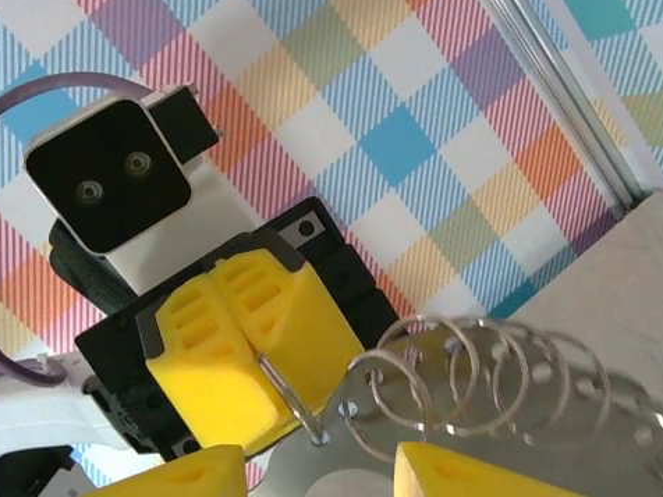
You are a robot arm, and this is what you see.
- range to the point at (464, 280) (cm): 87
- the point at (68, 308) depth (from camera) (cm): 75
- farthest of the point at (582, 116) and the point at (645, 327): point at (582, 116)
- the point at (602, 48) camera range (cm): 73
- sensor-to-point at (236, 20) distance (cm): 73
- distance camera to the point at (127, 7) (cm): 70
